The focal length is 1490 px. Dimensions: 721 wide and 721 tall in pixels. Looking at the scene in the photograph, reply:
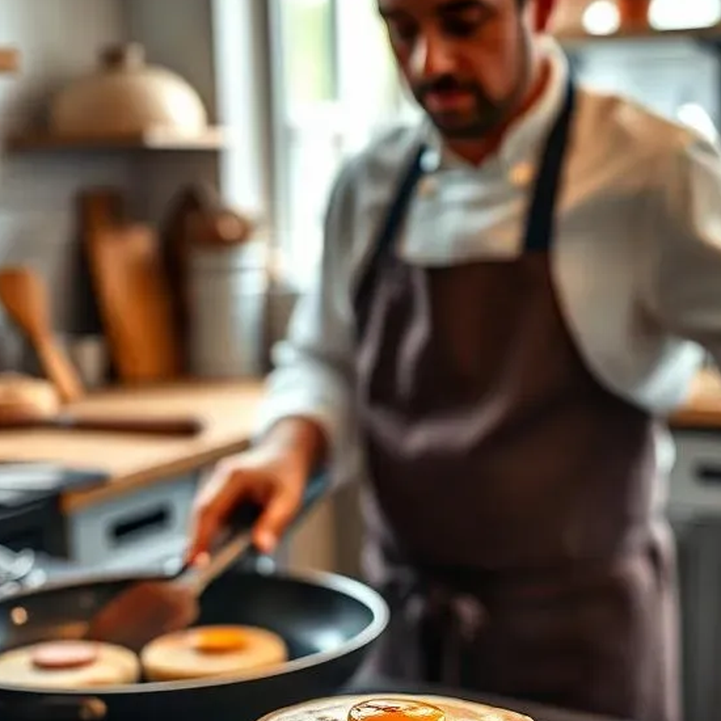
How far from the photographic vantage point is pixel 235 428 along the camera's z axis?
3032mm

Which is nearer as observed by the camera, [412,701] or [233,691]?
[412,701]

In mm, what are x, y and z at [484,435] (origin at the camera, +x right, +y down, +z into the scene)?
(155, 94, 1852)

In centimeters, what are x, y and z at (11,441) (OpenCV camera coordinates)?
(-68, 16, 289)

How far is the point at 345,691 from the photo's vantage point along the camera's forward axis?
4.44 ft

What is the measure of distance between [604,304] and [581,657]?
0.44 m

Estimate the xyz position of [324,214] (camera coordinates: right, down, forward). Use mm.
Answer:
(-50, -204, 2112)

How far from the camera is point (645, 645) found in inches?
74.5

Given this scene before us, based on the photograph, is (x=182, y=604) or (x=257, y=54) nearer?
(x=182, y=604)

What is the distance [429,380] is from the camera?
193cm

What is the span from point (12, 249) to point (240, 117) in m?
0.69

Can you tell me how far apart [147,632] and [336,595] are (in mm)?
183

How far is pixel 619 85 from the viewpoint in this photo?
12.6 ft

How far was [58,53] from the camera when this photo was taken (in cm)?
356

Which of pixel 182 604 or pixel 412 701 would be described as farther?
pixel 182 604

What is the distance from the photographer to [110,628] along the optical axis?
138 centimetres

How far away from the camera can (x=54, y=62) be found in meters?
3.55

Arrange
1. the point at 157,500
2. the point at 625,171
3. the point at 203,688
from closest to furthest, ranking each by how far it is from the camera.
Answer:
the point at 203,688 → the point at 625,171 → the point at 157,500

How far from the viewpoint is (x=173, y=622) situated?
1395 millimetres

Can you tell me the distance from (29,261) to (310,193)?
87 centimetres

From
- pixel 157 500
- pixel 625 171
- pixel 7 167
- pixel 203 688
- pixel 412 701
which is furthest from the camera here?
pixel 7 167

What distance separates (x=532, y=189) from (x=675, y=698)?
73cm

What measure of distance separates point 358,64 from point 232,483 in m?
2.63
